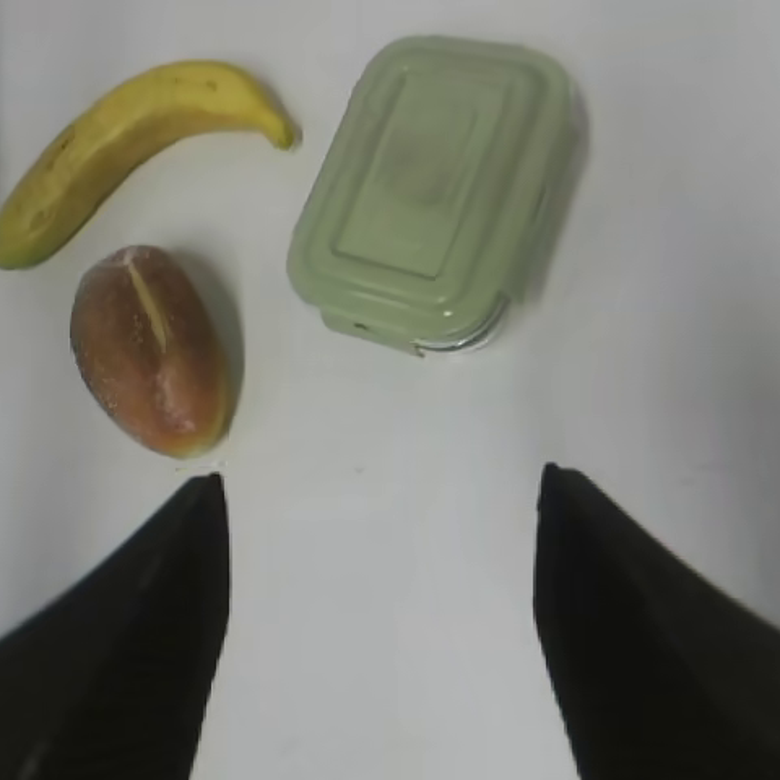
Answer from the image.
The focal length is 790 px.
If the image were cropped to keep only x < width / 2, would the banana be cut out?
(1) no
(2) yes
1
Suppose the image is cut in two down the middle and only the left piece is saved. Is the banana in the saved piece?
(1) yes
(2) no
1
